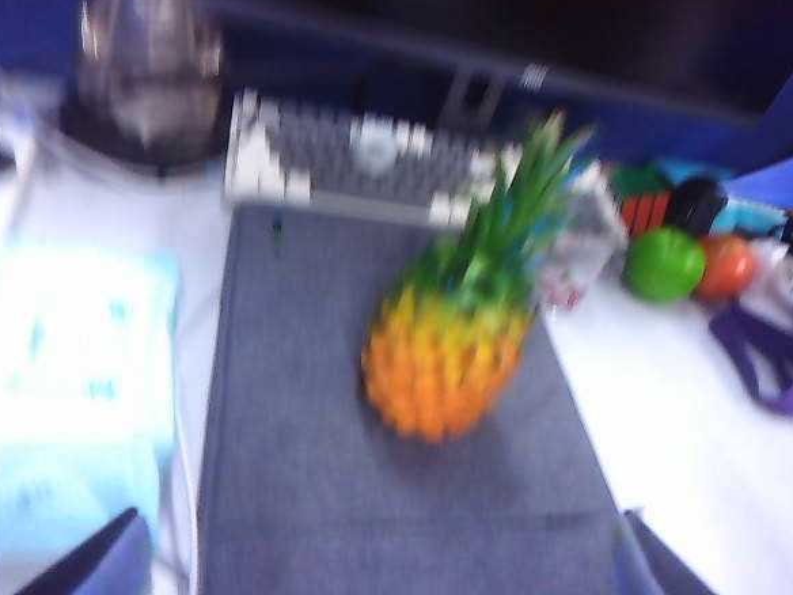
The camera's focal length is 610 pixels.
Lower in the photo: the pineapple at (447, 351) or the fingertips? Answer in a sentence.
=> The fingertips are lower in the photo.
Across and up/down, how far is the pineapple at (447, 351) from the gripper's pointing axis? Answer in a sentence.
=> The in-plane displacement from the gripper axis to the pineapple at (447, 351) amounts to 1.3 cm right and 14.3 cm down.
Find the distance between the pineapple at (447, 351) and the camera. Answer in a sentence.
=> The depth at the pineapple at (447, 351) is 37.2 cm.
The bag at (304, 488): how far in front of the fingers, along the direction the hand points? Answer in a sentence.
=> In the pointing direction, the distance still to close between the jaws and the bag at (304, 488) is 19.4 cm.
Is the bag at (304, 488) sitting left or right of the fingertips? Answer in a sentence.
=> To line up with the bag at (304, 488), the gripper must shift left.
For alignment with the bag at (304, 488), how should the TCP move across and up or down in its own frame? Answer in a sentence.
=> The sideways and vertical offset from the gripper's axis to the bag at (304, 488) is 7.2 cm left and 21.2 cm down.
